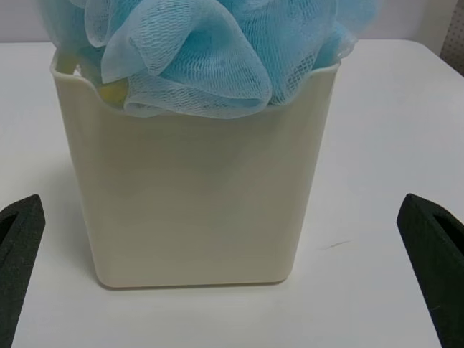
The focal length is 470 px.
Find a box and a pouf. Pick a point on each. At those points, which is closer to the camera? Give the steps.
Box: at (194, 197), depth ≈ 21.4 cm
Pouf: at (204, 29), depth ≈ 15.4 cm
Depths: 15.4 < 21.4
Closer to the camera: pouf
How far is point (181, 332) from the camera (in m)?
0.235
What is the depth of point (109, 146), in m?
0.194
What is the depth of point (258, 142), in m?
0.195
